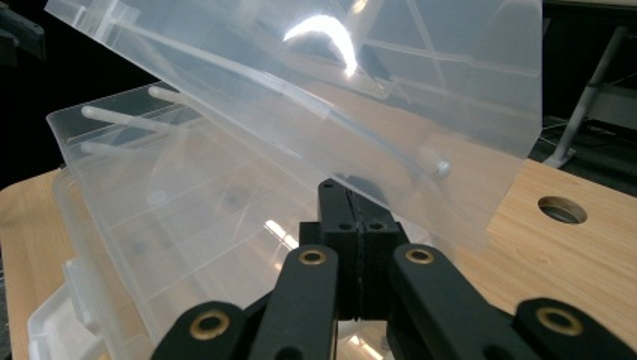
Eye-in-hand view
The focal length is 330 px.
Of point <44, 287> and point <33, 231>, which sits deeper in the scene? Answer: point <33, 231>
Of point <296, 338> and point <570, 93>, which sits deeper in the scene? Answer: point <570, 93>
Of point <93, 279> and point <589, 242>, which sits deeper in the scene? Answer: point <589, 242>
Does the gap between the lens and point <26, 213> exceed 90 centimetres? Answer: no
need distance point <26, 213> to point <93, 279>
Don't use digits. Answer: thirty-one centimetres
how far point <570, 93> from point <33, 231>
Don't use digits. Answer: two hundred eighteen centimetres
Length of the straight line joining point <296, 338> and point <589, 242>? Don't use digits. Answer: forty-one centimetres
